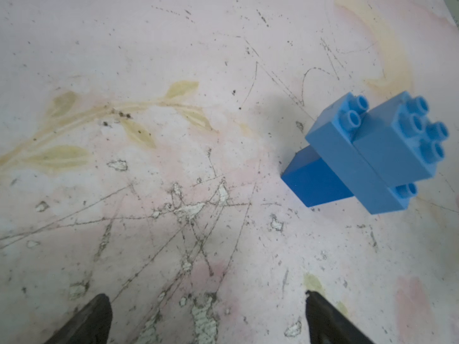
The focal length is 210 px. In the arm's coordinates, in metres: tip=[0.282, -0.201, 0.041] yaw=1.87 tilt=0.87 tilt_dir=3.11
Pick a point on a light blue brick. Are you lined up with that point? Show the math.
Light blue brick: pixel (397, 139)
Where the gripper would land, going straight down: (190, 297)
Error right in the image ≈ 0.075 m
Error up in the image ≈ 0.067 m
Image right, in the arm's axes = (cos(yaw), sin(yaw)) = (cos(1.87), sin(1.87)) = (-0.295, 0.956)
Image up, in the arm's axes = (-sin(yaw), cos(yaw)) = (-0.956, -0.295)
Move = error right · image right + error up · image up = 0.075 · (-0.295, 0.956) + 0.067 · (-0.956, -0.295) = (-0.086, 0.052) m
Goal = tip + move = (0.282, -0.201) + (-0.086, 0.052) = (0.196, -0.149) m
Length of the move = √((-0.086)² + 0.052²) = 0.100 m
Lined up (within 0.02 m)? 0.100 ≥ 0.02, so no
